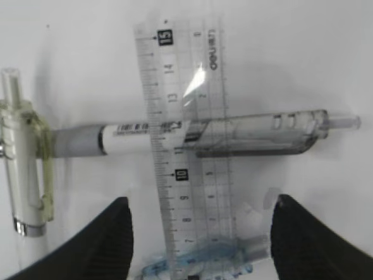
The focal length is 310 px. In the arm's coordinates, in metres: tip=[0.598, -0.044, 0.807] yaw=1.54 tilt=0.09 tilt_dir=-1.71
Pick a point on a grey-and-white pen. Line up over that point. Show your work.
Grey-and-white pen: at (127, 138)
Spot straight below the gripper: (202, 192)
Offset right in the picture ≈ -0.029 m
Offset up in the picture ≈ 0.024 m
Picture right, in the arm's axes = (cos(yaw), sin(yaw)) = (cos(1.54), sin(1.54)) = (0.031, 1.000)
Picture up, in the arm's axes = (-sin(yaw), cos(yaw)) = (-1.000, 0.031)
Move = offset right × picture right + offset up × picture up = -0.029 × (0.031, 1.000) + 0.024 × (-1.000, 0.031) = (-0.025, -0.028) m
Target = tip + move = (0.598, -0.044) + (-0.025, -0.028) = (0.573, -0.072) m
Distance to move = √((-0.025)² + (-0.028)²) = 0.038 m
Lined up before the move (within 0.02 m)? 0.038 ≥ 0.02, so no
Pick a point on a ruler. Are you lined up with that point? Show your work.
Ruler: at (190, 126)
Spot straight below the gripper: (202, 192)
Offset right in the picture ≈ -0.004 m
Offset up in the picture ≈ 0.030 m
Picture right, in the arm's axes = (cos(yaw), sin(yaw)) = (cos(1.54), sin(1.54)) = (0.031, 1.000)
Picture up, in the arm's axes = (-sin(yaw), cos(yaw)) = (-1.000, 0.031)
Move = offset right × picture right + offset up × picture up = -0.004 × (0.031, 1.000) + 0.030 × (-1.000, 0.031) = (-0.030, -0.003) m
Target = tip + move = (0.598, -0.044) + (-0.030, -0.003) = (0.568, -0.047) m
Distance to move = √((-0.030)² + (-0.003)²) = 0.030 m
Lined up (within 0.02 m)? 0.030 ≥ 0.02, so no
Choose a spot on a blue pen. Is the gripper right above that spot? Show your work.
Blue pen: at (208, 261)
Spot straight below the gripper: (202, 192)
Offset right in the picture ≈ 0.004 m
Offset up in the picture ≈ -0.030 m
Picture right, in the arm's axes = (cos(yaw), sin(yaw)) = (cos(1.54), sin(1.54)) = (0.031, 1.000)
Picture up, in the arm's axes = (-sin(yaw), cos(yaw)) = (-1.000, 0.031)
Move = offset right × picture right + offset up × picture up = 0.004 × (0.031, 1.000) + (-0.030) × (-1.000, 0.031) = (0.030, 0.003) m
Target = tip + move = (0.598, -0.044) + (0.030, 0.003) = (0.628, -0.041) m
Distance to move = √(0.030² + 0.003²) = 0.030 m
Lined up (within 0.02 m)? 0.030 ≥ 0.02, so no
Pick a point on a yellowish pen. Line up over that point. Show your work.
Yellowish pen: at (22, 171)
Spot straight below the gripper: (202, 192)
Offset right in the picture ≈ -0.064 m
Offset up in the picture ≈ 0.015 m
Picture right, in the arm's axes = (cos(yaw), sin(yaw)) = (cos(1.54), sin(1.54)) = (0.031, 1.000)
Picture up, in the arm's axes = (-sin(yaw), cos(yaw)) = (-1.000, 0.031)
Move = offset right × picture right + offset up × picture up = -0.064 × (0.031, 1.000) + 0.015 × (-1.000, 0.031) = (-0.017, -0.064) m
Target = tip + move = (0.598, -0.044) + (-0.017, -0.064) = (0.581, -0.108) m
Distance to move = √((-0.017)² + (-0.064)²) = 0.066 m
Lined up before the move (within 0.02 m)? 0.066 ≥ 0.02, so no
